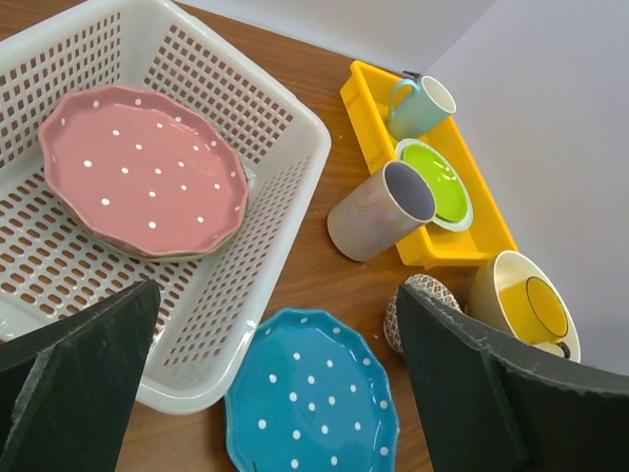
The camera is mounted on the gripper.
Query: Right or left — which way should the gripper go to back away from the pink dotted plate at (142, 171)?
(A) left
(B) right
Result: B
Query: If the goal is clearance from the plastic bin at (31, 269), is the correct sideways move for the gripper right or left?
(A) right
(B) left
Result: A
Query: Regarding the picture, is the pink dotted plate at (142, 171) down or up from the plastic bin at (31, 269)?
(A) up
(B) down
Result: A
